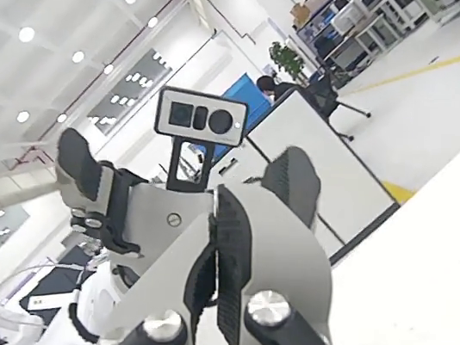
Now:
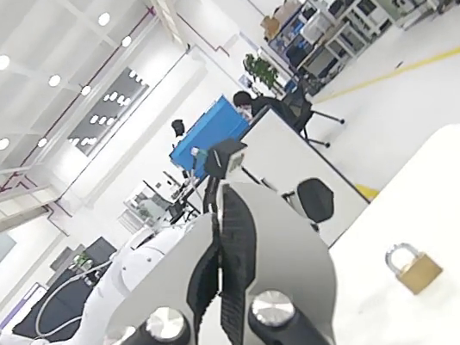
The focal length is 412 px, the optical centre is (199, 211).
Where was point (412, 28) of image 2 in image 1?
[449, 24]
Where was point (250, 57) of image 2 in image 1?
[276, 45]
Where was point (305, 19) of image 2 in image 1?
[337, 9]
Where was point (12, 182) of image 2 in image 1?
[29, 156]
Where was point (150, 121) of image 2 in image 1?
hidden
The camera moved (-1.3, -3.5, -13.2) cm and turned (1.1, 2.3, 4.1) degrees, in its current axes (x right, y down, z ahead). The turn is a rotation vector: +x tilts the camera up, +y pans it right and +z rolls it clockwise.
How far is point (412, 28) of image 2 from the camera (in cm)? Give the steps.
Same point in image 1: (449, 24)
Lens distortion: too large to triangulate
Estimated depth ~ 524.1 cm
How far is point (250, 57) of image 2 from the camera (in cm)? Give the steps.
Same point in image 1: (276, 45)
Lens distortion: small
Without the rotation = (276, 45) rotated by (-1.1, -2.3, -4.1) degrees = (247, 51)
Disparity in y = 51 - 57 = -6 px, too small to triangulate
Estimated depth ~ 599.7 cm
